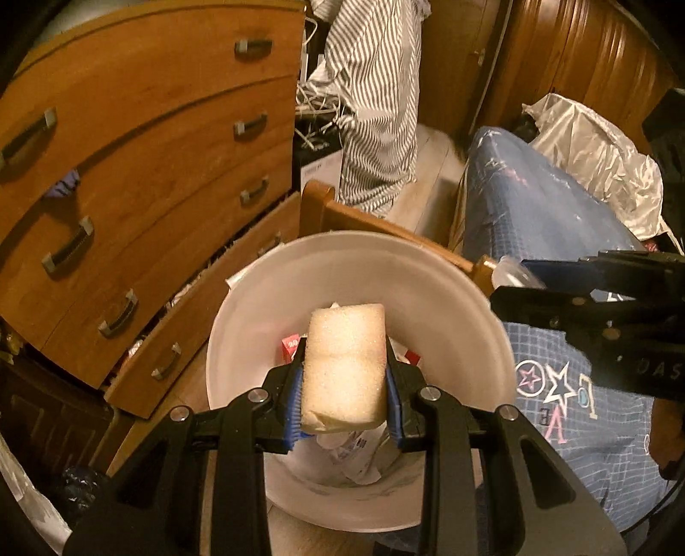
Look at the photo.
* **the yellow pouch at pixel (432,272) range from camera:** Yellow pouch not found
* **viewer distance to the white bucket at pixel (480,317):** 0.212 metres
* **nearer the camera, the point at (460,103) or the pale foam block:** The pale foam block
